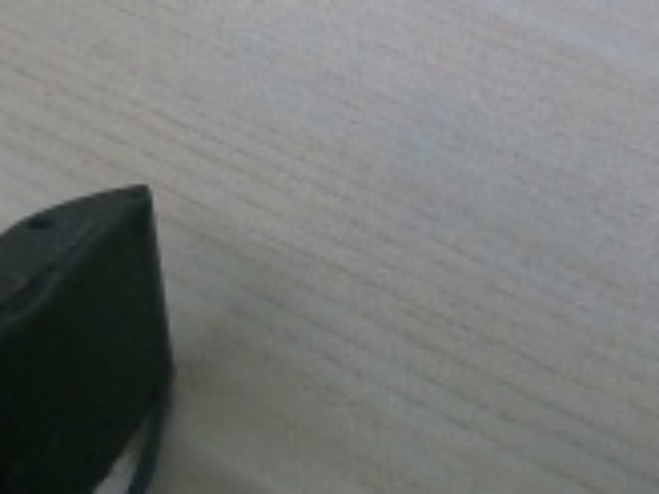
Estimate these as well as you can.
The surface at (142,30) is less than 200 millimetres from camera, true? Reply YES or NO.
YES
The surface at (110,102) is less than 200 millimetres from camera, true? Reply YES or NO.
YES
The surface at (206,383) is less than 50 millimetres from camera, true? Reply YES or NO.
NO
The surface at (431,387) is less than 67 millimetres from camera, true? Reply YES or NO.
NO
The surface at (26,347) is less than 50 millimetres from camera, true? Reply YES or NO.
NO
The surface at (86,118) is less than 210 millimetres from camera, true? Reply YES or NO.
YES
